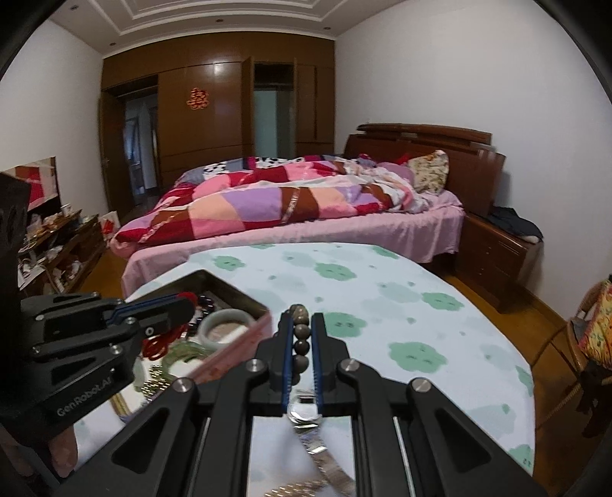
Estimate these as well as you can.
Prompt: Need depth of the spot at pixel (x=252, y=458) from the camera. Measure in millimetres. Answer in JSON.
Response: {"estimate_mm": 141}

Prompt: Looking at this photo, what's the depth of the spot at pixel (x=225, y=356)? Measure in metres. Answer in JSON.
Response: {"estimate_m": 0.202}

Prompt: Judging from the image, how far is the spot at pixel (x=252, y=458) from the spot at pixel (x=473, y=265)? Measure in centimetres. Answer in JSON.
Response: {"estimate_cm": 161.8}

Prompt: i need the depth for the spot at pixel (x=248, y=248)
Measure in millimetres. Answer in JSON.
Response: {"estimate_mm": 465}

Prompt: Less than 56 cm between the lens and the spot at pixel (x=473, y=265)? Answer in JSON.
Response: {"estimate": false}

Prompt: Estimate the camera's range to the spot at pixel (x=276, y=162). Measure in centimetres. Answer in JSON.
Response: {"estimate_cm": 212.6}

